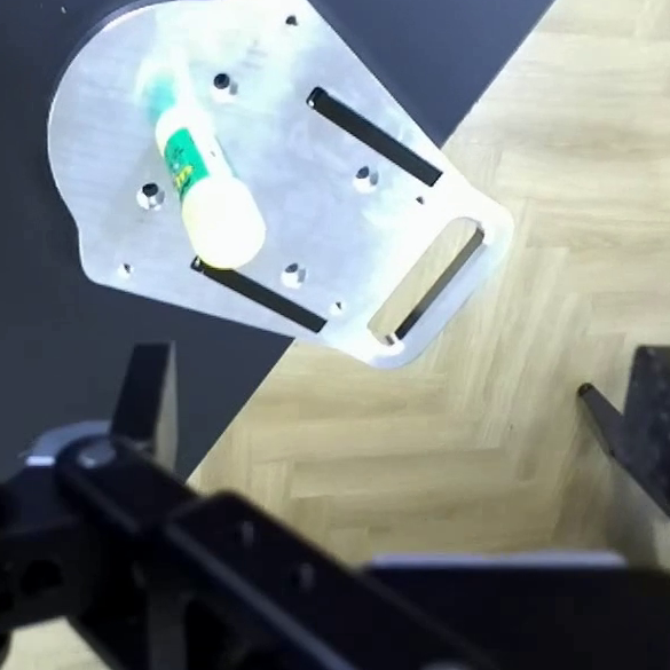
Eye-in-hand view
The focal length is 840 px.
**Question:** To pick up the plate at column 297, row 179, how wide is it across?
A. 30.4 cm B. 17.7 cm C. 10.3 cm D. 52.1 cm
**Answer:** B

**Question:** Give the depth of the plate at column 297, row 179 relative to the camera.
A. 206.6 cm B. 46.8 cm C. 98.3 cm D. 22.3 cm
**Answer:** B

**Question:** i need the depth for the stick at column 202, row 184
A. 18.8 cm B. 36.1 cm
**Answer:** B

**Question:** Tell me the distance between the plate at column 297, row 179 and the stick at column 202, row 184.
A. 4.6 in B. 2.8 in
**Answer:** A

